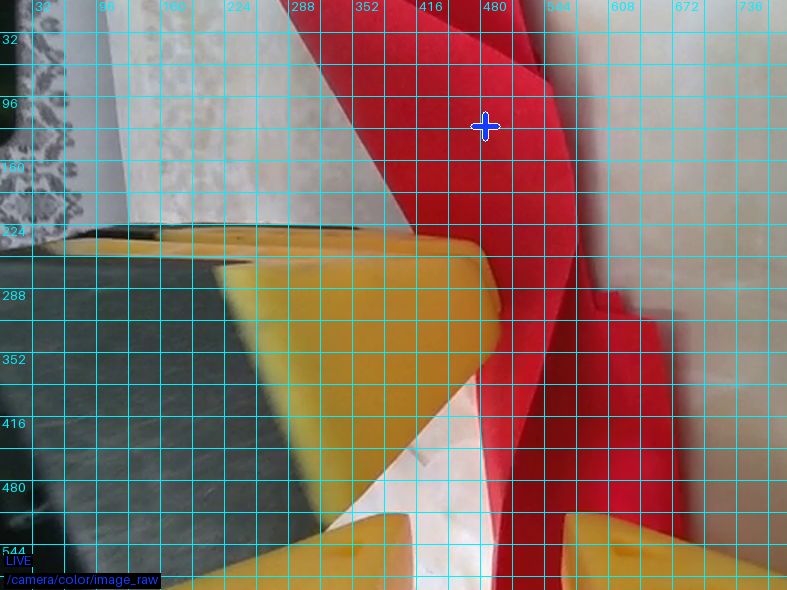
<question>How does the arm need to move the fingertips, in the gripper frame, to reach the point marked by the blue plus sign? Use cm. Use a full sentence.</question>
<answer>From the current fingertip position, the point marked by the blue plus sign is reached by moving 0.0 cm to the left, 4.7 cm up and 4.6 cm forward.</answer>
